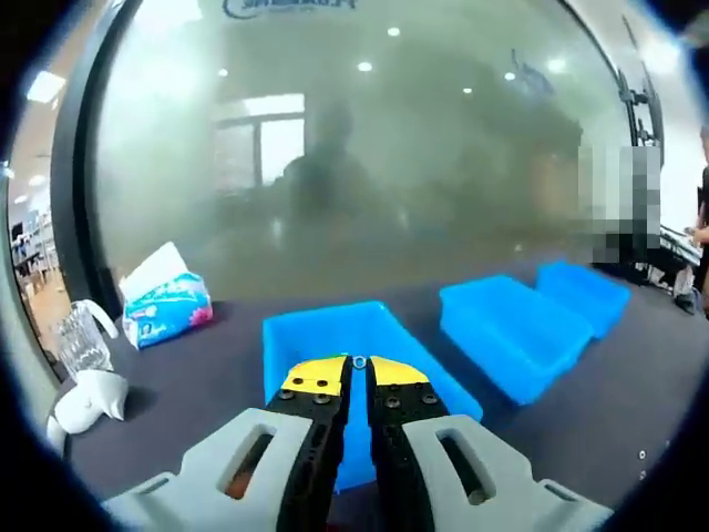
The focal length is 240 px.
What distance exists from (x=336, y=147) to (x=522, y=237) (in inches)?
18.95

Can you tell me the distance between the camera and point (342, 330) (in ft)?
0.74

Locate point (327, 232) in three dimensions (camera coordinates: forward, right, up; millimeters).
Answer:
(355, -53, 39)

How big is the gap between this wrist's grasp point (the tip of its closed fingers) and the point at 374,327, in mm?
103

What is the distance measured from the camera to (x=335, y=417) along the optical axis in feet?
0.20

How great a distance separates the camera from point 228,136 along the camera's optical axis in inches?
10.45

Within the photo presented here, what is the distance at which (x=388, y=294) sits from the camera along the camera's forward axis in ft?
1.21

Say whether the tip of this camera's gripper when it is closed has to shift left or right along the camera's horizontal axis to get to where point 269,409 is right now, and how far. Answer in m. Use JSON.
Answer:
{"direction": "left", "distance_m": 0.028}

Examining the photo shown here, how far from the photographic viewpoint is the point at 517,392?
0.476 feet

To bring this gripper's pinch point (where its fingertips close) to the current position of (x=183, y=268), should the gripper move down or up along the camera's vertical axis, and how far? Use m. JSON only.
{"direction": "up", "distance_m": 0.036}

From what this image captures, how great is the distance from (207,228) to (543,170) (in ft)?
2.44

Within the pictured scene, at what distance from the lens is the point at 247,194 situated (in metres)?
0.30

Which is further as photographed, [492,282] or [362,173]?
[362,173]

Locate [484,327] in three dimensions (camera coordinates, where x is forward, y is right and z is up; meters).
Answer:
(0.192, 0.114, -0.065)

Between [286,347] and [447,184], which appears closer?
[286,347]

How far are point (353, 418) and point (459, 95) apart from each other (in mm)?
501

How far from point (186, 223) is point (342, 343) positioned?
292 millimetres

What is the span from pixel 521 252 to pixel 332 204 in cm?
48.0

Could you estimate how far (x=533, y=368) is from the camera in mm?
131

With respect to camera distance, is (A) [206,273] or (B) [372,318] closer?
(B) [372,318]

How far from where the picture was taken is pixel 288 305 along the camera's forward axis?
0.33 m

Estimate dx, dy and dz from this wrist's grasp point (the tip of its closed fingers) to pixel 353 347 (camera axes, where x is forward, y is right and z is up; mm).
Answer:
(104, -6, -41)

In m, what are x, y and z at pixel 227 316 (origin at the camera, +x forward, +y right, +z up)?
(0.292, -0.194, -0.085)

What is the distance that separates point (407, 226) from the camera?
390mm

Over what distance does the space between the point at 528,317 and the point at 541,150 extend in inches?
18.78

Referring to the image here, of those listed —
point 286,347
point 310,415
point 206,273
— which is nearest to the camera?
point 310,415

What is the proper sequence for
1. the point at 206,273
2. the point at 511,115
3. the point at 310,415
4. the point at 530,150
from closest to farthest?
1. the point at 310,415
2. the point at 206,273
3. the point at 511,115
4. the point at 530,150
